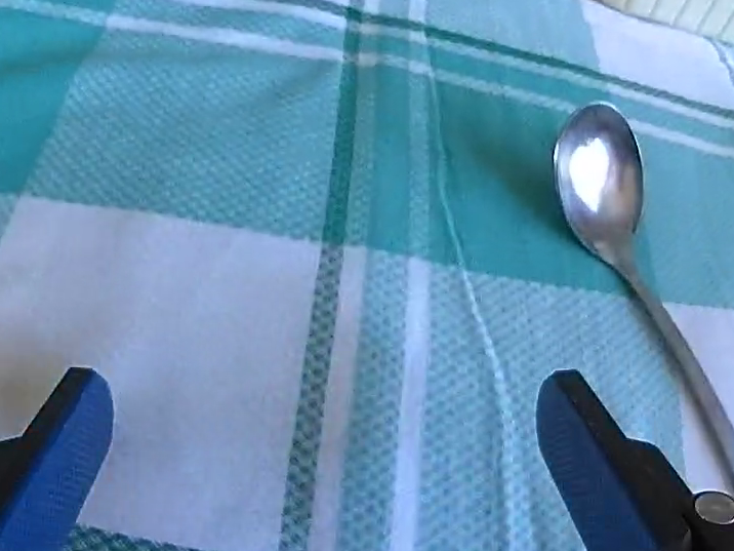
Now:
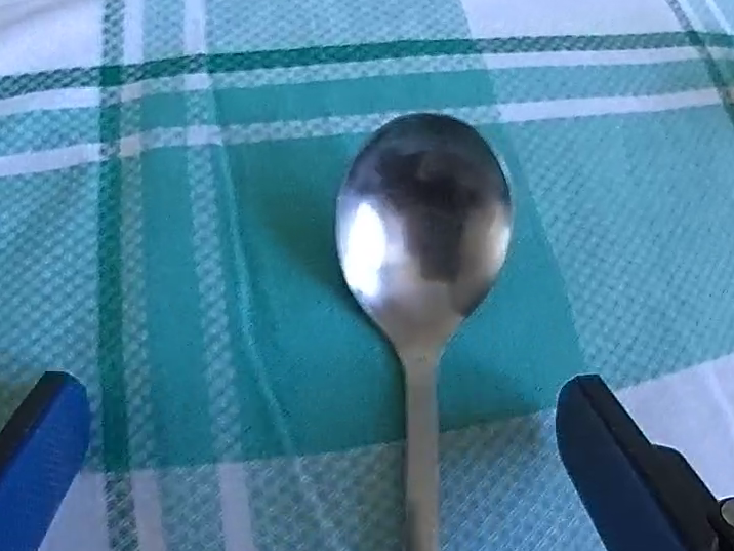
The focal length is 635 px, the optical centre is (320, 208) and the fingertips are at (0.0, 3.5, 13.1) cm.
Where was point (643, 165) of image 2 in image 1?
[706, 182]
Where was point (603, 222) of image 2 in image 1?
[674, 205]
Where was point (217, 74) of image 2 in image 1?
[431, 38]
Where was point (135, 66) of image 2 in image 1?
[372, 15]
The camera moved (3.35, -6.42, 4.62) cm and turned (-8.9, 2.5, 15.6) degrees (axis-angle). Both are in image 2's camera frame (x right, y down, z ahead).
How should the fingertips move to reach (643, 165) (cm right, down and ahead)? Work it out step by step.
In image 1: (706, 182)
Lens distortion: too large to triangulate
Depth by eye ≈ 14.9 cm
Right of the camera ≈ 8.4 cm
Down from the camera ≈ -1.1 cm
Offset = (right, down, depth) − fingertips = (8.4, -1.1, 14.9) − (0.0, 3.5, 13.1) = (8.4, -4.6, 1.8) cm
Would closing now pinch that exact spot? no
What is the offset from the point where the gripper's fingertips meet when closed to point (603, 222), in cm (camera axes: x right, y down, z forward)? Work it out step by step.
In image 1: (674, 205)
Lens distortion: too large to triangulate
Depth by eye ≈ 14.0 cm
Right of the camera ≈ 6.7 cm
Down from the camera ≈ 0.3 cm
Offset = (right, down, depth) − fingertips = (6.7, 0.3, 14.0) − (0.0, 3.5, 13.1) = (6.7, -3.2, 0.9) cm
Would closing now pinch that exact spot? no
